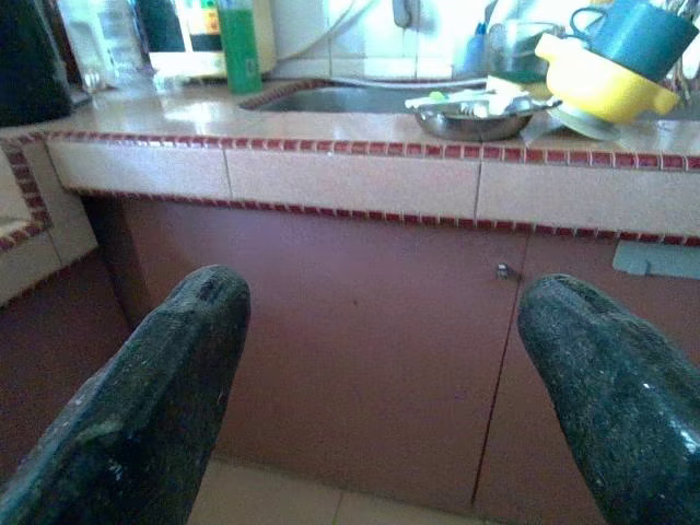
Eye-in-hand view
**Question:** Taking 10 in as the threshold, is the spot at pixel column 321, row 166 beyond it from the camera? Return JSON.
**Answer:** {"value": true}

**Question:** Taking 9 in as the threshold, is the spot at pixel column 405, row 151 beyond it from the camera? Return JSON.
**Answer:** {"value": true}

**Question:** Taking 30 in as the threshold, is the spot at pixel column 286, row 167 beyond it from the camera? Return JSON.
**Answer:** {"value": false}

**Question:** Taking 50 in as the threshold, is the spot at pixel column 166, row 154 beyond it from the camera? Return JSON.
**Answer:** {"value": false}

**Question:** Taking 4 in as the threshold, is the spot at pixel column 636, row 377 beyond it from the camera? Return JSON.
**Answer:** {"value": false}

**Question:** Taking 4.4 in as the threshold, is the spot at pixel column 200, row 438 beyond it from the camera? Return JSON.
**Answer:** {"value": false}

